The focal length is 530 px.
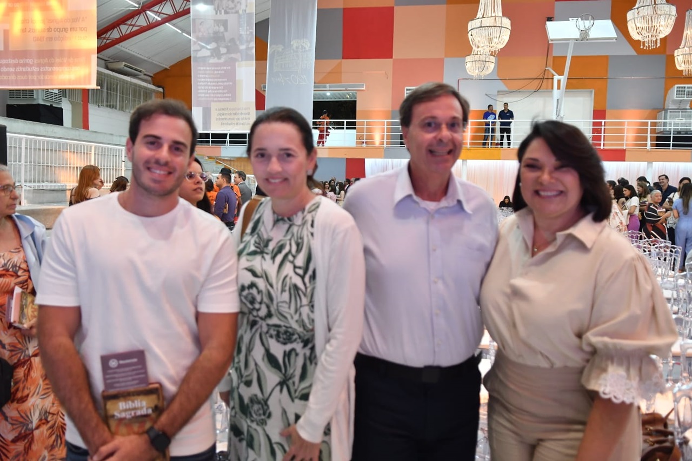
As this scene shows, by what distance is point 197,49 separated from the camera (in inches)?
206

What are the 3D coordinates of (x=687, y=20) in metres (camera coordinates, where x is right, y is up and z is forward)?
(5.79, 3.56, 8.97)

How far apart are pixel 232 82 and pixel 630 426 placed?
4632mm

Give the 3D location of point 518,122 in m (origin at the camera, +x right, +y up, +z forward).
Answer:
(5.36, 3.36, 16.42)

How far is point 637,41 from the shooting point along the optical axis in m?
15.6

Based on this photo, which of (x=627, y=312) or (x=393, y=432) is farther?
(x=393, y=432)

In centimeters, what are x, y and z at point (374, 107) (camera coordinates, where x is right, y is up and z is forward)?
(91, 394, 1698)

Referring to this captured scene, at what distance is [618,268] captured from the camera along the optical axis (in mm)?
1439

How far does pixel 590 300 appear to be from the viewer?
4.83 ft

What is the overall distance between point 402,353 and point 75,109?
16.1 m

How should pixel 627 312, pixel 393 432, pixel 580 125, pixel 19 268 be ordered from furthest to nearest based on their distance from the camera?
pixel 580 125 > pixel 19 268 > pixel 393 432 > pixel 627 312

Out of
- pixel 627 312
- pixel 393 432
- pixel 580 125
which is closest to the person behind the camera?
pixel 627 312

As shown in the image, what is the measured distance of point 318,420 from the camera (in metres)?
1.46

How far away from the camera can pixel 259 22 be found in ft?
59.2

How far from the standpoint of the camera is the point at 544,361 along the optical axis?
5.08 ft

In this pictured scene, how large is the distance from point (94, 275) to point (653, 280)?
1.50 m

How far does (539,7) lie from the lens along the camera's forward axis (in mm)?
16047

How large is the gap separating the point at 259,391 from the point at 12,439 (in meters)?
1.58

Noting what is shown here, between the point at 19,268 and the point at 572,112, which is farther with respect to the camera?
the point at 572,112

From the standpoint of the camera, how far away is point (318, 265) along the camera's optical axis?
1.47m

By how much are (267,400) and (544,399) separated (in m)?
0.81

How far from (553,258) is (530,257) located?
0.27 ft
